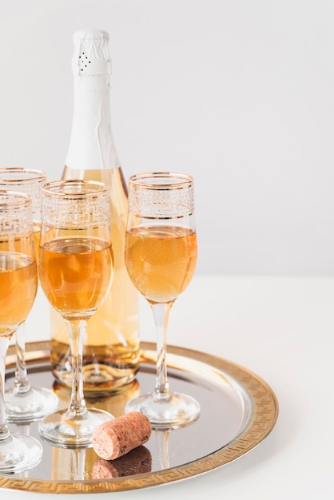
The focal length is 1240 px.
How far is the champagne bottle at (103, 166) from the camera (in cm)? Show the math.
Edges: (96, 29), (94, 392)
Actual size: about 30.9 cm
Apparent size = sqrt((96 - 94)^2 + (392 - 29)^2) = 363 px
Distance = focal length * actual size / apparent size = 1240 * 30.9 / 363 = 105.6 cm
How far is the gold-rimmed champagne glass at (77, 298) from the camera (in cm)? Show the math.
Edges: (75, 181), (75, 446)
Actual size: about 19.4 cm
Apparent size = 446 - 181 = 265 px
Distance = focal length * actual size / apparent size = 1240 * 19.4 / 265 = 90.8 cm
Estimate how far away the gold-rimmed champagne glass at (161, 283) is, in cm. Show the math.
Edges: (161, 172), (165, 428)
Actual size: about 19.7 cm
Apparent size = sqrt((165 - 161)^2 + (428 - 172)^2) = 256 px
Distance = focal length * actual size / apparent size = 1240 * 19.7 / 256 = 95.4 cm
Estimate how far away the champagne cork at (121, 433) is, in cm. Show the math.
Edges: (93, 450), (150, 422)
Actual size: about 4.6 cm
Apparent size = sqrt((150 - 93)^2 + (450 - 422)^2) = 64 px
Distance = focal length * actual size / apparent size = 1240 * 4.6 / 64 = 89.1 cm
